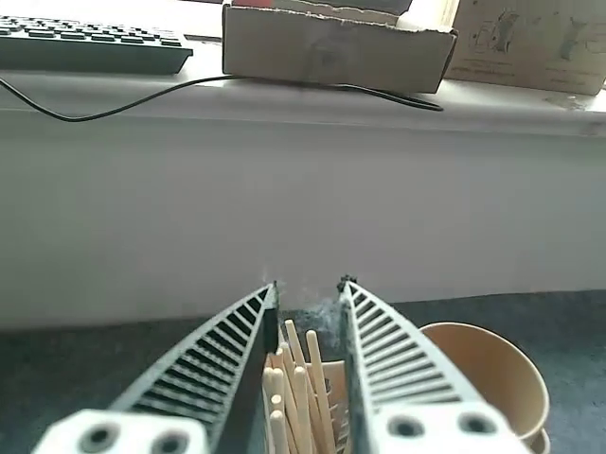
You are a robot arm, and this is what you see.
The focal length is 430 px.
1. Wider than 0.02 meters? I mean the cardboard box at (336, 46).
yes
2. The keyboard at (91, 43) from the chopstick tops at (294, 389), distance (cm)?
27.4 centimeters
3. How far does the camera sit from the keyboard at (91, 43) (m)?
0.306 meters
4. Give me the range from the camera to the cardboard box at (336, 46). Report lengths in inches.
13.1 inches
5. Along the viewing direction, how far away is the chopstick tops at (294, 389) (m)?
0.219 meters
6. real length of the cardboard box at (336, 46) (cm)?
18.1 centimeters
